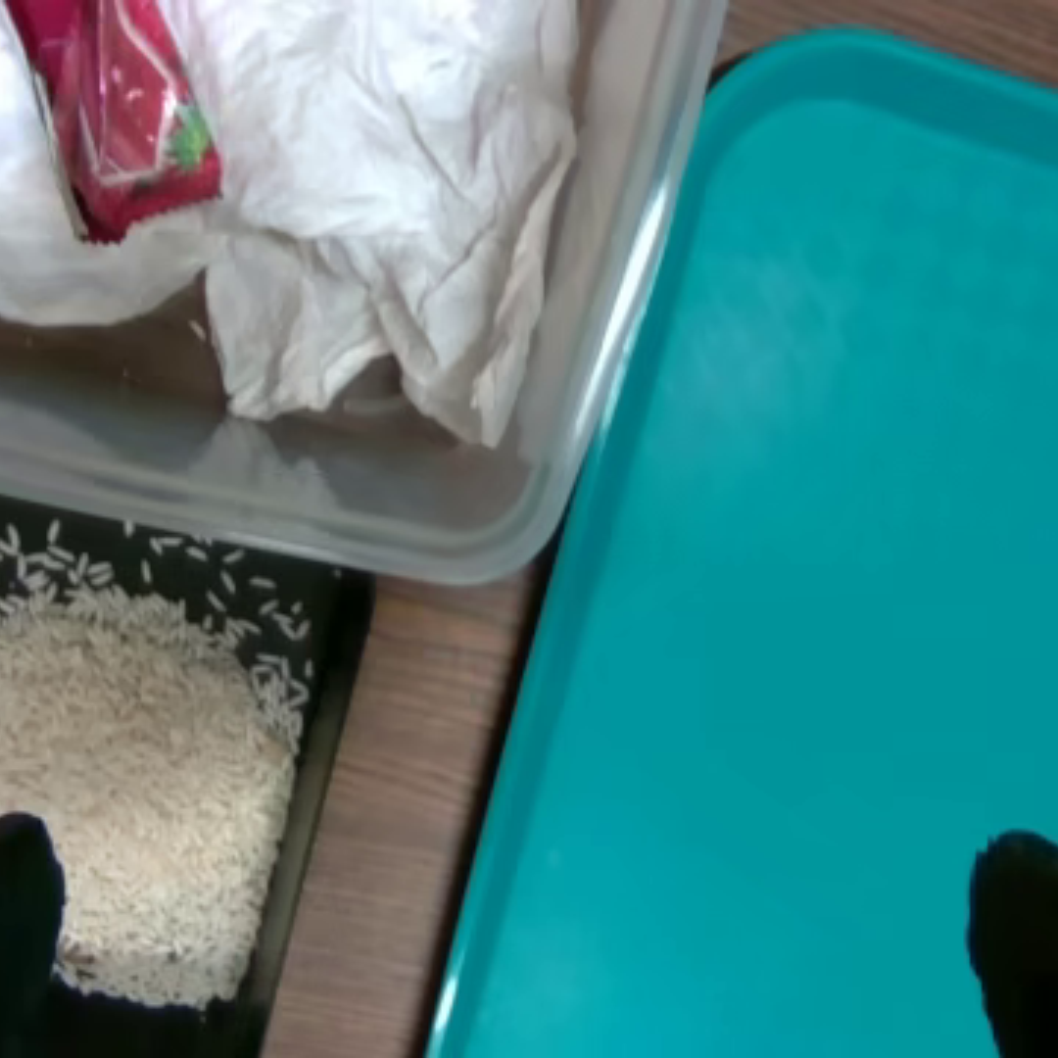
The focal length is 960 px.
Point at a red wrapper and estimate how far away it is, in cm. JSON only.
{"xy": [136, 148], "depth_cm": 21.8}
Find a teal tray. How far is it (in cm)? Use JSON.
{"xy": [1009, 559], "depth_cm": 29.9}
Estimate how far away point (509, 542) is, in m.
0.182
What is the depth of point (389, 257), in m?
0.234
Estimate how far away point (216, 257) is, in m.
0.246
